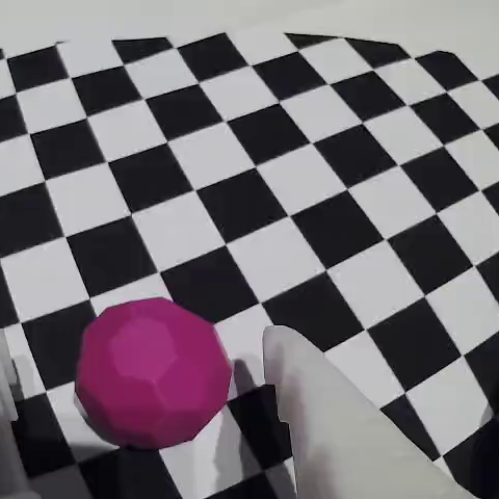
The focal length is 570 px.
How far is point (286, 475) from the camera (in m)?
0.124
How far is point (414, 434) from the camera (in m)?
0.126
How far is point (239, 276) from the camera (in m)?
0.153
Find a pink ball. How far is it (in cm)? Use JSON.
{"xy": [154, 373], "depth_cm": 10.6}
